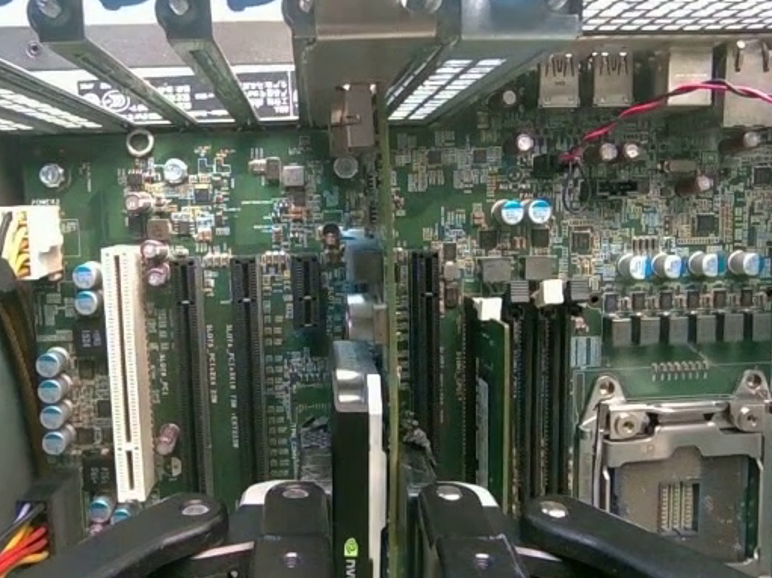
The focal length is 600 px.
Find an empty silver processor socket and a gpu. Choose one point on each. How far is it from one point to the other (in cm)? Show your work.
Empty silver processor socket: pixel (671, 473), depth ≈ 21.7 cm
Gpu: pixel (360, 482), depth ≈ 13.6 cm
Gap in the image plane ≈ 12.2 cm
Depth gap = 21.7 - 13.6 = 8.1 cm
Total distance = √(gap in the image plane² + depth gap²) = √(12.2² + 8.1²) = 14.6 cm
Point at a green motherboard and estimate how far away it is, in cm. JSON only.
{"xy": [256, 346], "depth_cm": 20.8}
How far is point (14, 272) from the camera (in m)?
0.169
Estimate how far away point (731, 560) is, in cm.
22.2
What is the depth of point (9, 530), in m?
0.180
